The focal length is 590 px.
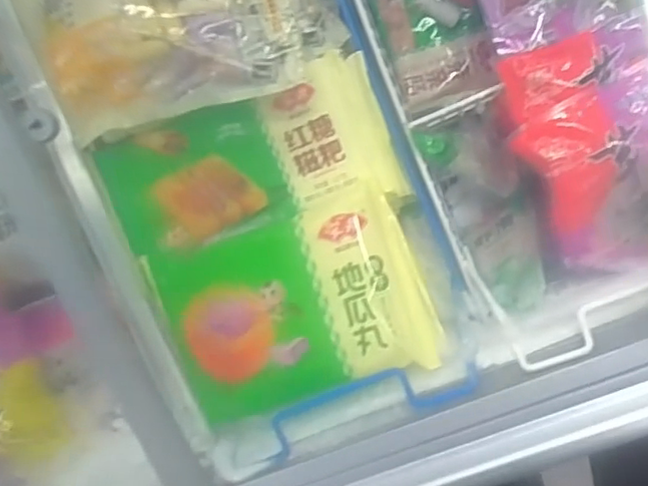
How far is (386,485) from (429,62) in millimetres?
449

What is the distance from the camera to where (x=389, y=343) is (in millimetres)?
501

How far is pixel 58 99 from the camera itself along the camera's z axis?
0.547 meters

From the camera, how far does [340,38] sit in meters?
0.578

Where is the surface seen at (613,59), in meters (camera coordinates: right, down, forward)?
(0.262, -0.166, 0.515)

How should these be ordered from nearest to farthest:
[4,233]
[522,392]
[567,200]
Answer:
1. [522,392]
2. [567,200]
3. [4,233]

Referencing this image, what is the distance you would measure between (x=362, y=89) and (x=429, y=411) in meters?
0.309

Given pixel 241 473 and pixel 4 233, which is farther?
pixel 4 233

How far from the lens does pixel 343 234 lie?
0.503 m

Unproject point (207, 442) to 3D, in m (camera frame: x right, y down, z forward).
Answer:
(-0.102, 0.178, 0.538)

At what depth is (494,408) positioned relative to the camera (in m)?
0.481

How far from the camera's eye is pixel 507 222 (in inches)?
27.06

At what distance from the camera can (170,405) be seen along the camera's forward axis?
1.727ft

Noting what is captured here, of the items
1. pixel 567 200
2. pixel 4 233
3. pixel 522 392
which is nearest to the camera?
pixel 522 392

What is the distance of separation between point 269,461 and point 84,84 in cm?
37.0

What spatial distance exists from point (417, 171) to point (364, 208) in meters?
0.102

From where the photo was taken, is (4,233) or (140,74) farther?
(4,233)

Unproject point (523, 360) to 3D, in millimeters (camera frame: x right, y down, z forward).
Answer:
(167, 98, 478)

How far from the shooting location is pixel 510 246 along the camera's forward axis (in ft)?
2.155

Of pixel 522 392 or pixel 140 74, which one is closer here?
pixel 522 392

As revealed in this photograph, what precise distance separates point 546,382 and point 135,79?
17.43 inches

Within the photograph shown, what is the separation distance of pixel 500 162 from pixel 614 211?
0.530ft

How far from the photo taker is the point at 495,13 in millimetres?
559
